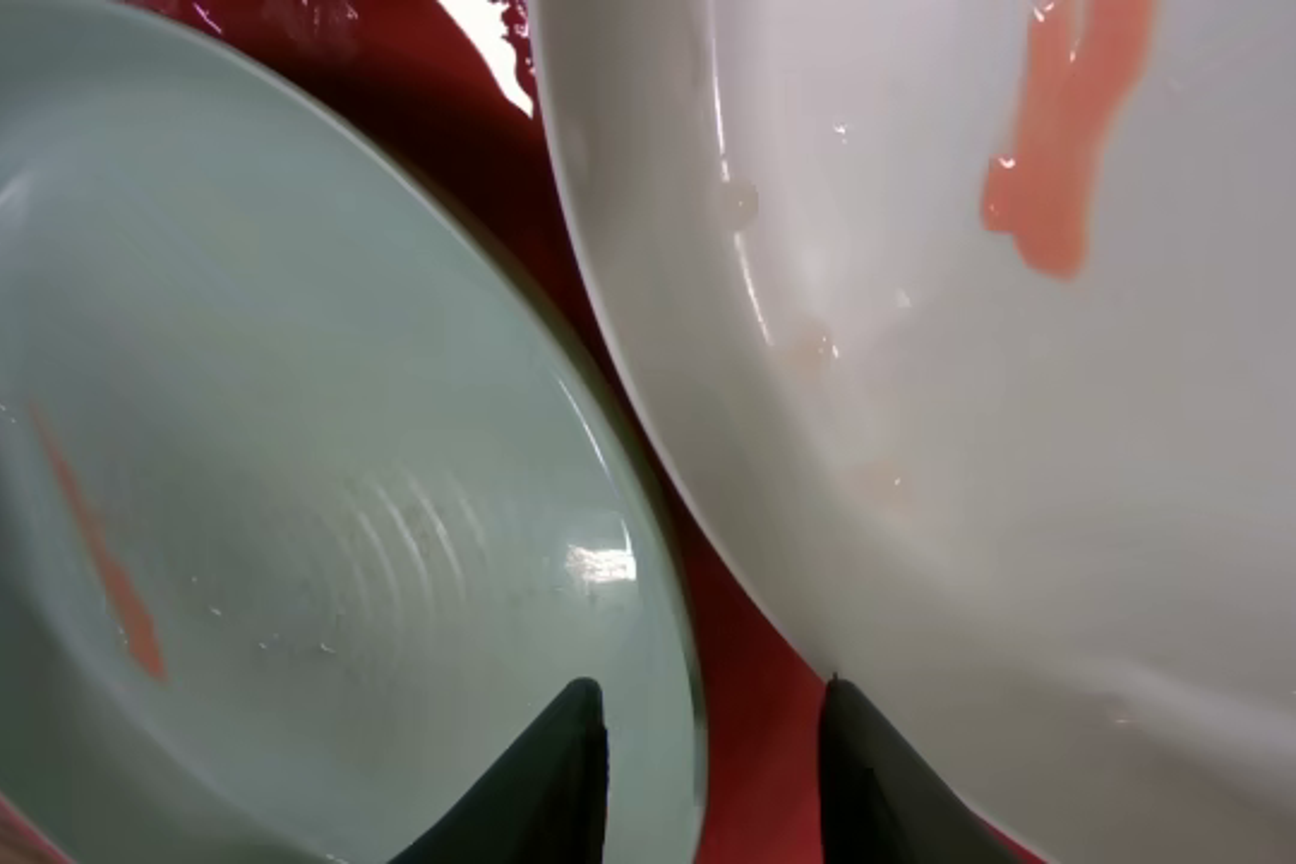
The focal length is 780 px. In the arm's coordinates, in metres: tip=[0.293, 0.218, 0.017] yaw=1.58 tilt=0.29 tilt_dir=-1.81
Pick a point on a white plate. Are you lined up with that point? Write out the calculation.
White plate: at (1090, 505)
Going straight down, the gripper lands at: (748, 629)
Offset right in the image ≈ 0.040 m
Offset up in the image ≈ 0.028 m
Image right, in the arm's axes = (cos(yaw), sin(yaw)) = (cos(1.58), sin(1.58)) = (-0.009, 1.000)
Image up, in the arm's axes = (-sin(yaw), cos(yaw)) = (-1.000, -0.009)
Move = offset right * image right + offset up * image up = 0.040 * (-0.009, 1.000) + 0.028 * (-1.000, -0.009) = (-0.028, 0.040) m
New position = tip + move = (0.293, 0.218) + (-0.028, 0.040) = (0.265, 0.258) m
Length of the move = sqrt((-0.028)^2 + 0.040^2) = 0.049 m
Lined up (within 0.02 m)? 0.049 >= 0.02, so no
